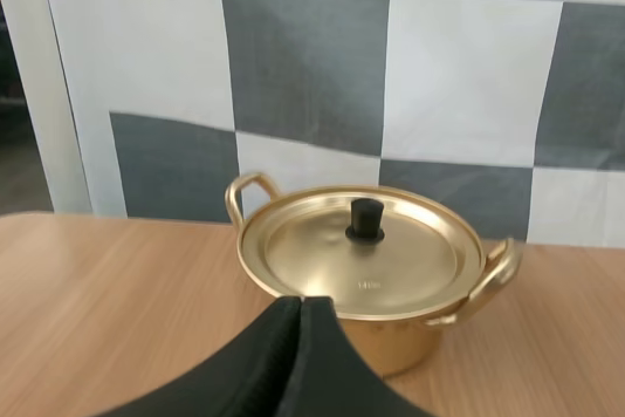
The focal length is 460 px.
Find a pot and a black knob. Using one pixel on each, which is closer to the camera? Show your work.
Pot: pixel (406, 271), depth ~ 27.9 cm
Black knob: pixel (364, 230), depth ~ 30.8 cm
Compare the depths: 27.9 < 30.8
Closer: pot
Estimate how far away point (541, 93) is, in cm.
44.3
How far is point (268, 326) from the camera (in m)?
0.096
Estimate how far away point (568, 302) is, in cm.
35.8
